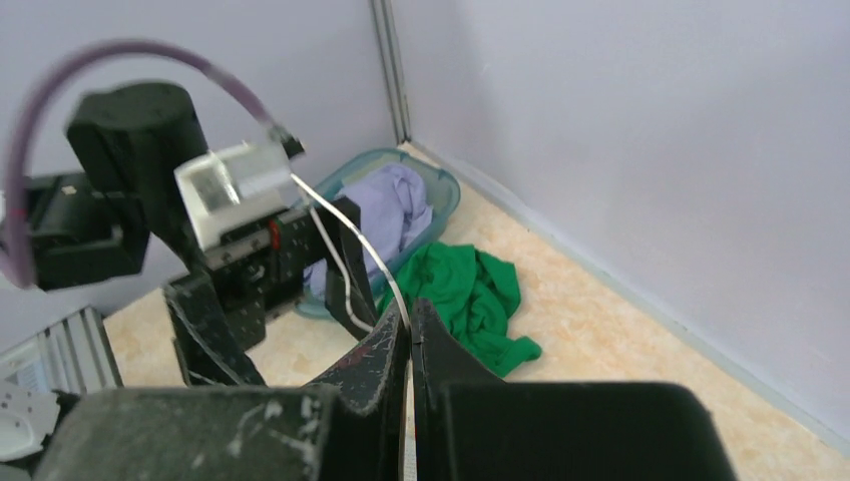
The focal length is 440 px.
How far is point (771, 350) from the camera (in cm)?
57.1
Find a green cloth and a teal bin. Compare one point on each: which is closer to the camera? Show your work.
Green cloth: pixel (452, 275), depth ~ 68.6 cm
Teal bin: pixel (441, 182), depth ~ 81.2 cm
Depths: 68.6 < 81.2
Answer: green cloth
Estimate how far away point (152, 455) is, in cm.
3.0
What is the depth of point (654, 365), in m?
0.63
